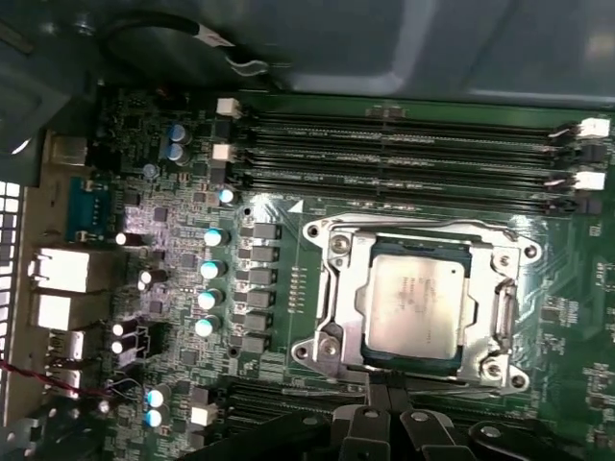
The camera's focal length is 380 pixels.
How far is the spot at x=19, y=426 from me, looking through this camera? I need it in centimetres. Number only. 16.1
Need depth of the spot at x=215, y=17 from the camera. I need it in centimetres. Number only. 12.9
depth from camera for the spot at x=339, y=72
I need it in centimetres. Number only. 16.2
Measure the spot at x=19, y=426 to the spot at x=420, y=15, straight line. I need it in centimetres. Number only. 22.0
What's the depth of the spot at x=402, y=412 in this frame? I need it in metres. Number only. 0.116
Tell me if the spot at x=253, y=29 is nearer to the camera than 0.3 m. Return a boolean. true
